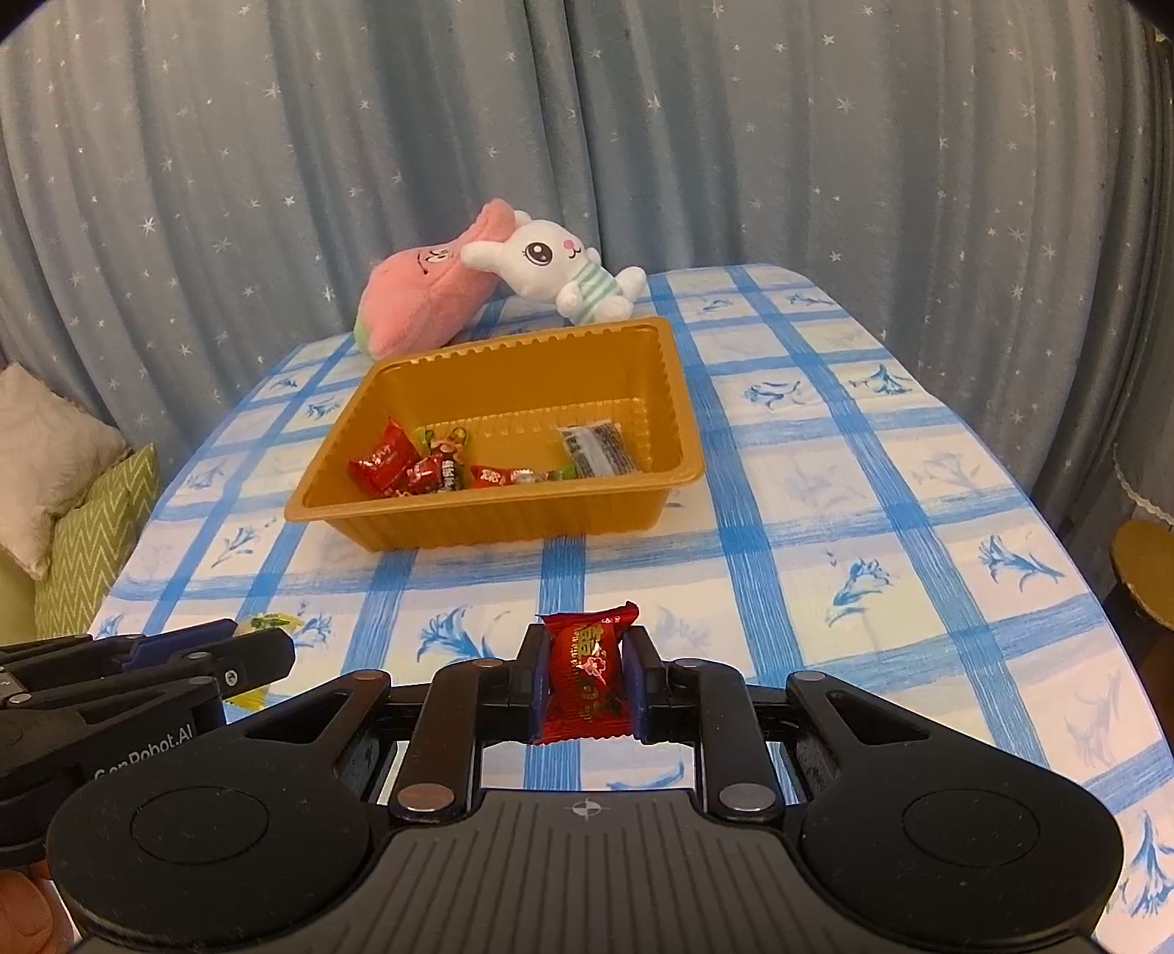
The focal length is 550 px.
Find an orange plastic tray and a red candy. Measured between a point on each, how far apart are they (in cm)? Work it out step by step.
Orange plastic tray: at (515, 389), depth ≈ 47.2 cm
Red candy: at (585, 707), depth ≈ 12.9 cm
Offset across the image ≈ 16.5 cm
Depth offset = 47.2 - 12.9 = 34.3 cm
Straight-line distance = √(offset across the image² + depth offset²) = √(16.5² + 34.3²) = 38.1 cm
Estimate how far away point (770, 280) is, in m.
0.68
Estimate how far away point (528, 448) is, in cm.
44.1
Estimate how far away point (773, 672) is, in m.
0.26
